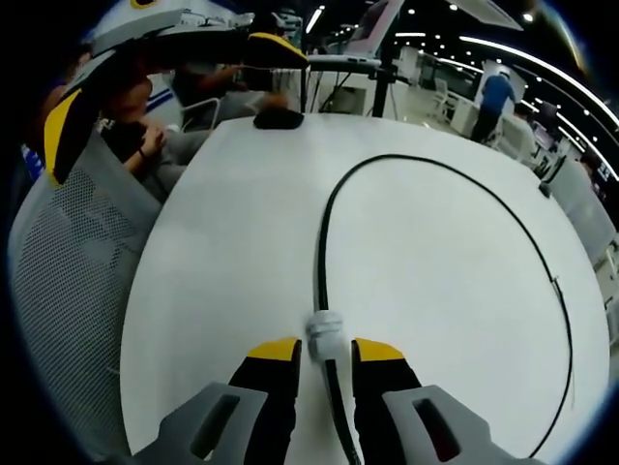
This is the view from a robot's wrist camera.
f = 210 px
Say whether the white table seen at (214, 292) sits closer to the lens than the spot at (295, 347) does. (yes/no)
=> no
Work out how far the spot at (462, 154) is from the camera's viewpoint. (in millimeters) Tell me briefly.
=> The spot at (462, 154) has a depth from the camera of 374 millimeters.
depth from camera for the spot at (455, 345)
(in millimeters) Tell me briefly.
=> In this image, the depth of the spot at (455, 345) is roughly 130 millimeters.
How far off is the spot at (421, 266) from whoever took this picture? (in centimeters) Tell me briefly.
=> The estimated depth of the spot at (421, 266) from the camera is 17.7 centimeters.
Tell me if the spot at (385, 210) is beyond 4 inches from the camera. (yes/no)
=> yes
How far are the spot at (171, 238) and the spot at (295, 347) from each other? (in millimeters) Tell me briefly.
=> A string stretched from the spot at (171, 238) to the spot at (295, 347) would measure 182 millimeters.
